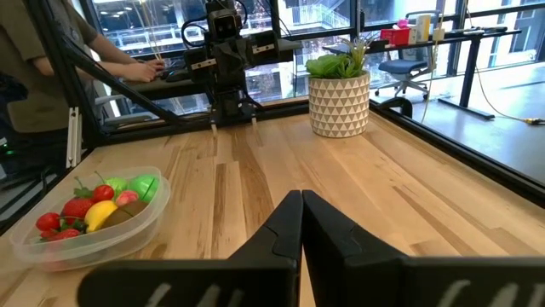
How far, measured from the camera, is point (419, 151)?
519mm

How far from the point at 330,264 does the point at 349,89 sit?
531 millimetres

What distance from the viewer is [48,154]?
71.3 centimetres

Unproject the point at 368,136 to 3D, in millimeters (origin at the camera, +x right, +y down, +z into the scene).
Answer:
(198, -42, 606)

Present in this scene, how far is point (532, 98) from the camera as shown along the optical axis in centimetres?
314.0

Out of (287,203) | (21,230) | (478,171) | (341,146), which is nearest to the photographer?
(287,203)

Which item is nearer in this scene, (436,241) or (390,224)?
(436,241)

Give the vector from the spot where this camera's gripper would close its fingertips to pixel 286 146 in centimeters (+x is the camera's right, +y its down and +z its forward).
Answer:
(0.9, -3.8, 49.4)

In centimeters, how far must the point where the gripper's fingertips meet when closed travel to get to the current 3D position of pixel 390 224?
28.0

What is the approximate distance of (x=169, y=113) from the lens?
0.733 meters

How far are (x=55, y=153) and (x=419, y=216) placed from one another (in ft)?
2.775

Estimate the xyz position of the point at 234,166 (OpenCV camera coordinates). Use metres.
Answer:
(-0.083, 0.022, 0.537)

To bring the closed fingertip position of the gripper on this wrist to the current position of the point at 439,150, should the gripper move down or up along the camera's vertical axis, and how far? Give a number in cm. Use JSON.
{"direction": "up", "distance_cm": 2.8}

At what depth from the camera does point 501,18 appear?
349.1 centimetres

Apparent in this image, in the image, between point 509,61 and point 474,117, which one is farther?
point 509,61

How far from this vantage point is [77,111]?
0.662m

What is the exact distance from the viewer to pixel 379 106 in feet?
2.364

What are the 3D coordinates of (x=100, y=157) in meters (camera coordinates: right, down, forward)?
(-0.422, 0.005, 0.656)

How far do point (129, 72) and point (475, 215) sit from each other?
48.21 inches

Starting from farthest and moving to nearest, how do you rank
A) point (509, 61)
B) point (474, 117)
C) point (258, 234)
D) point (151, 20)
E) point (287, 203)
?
point (509, 61)
point (151, 20)
point (474, 117)
point (287, 203)
point (258, 234)

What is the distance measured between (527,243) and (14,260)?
615mm

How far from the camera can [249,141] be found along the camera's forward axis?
651mm

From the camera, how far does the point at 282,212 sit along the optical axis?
83mm

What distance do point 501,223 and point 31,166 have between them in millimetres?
924

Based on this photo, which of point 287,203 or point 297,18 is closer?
point 287,203

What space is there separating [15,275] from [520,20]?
5.147 m

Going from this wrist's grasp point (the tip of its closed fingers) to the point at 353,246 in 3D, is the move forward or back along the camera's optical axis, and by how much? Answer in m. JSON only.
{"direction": "back", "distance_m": 0.046}
